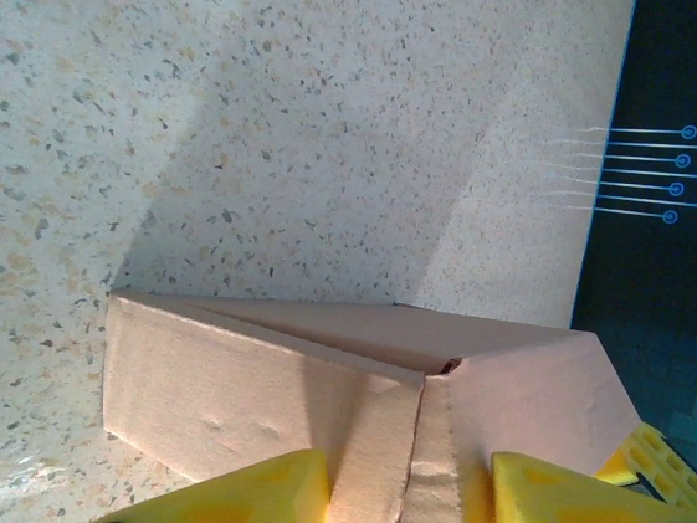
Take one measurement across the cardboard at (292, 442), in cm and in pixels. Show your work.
Actual size ≈ 15.5 cm
Edges: (117, 434), (606, 459)
Apparent size = √((606 - 117)² + (459 - 434)²) = 490 px
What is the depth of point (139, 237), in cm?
13.8
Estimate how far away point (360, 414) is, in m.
0.09
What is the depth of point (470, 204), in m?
0.32
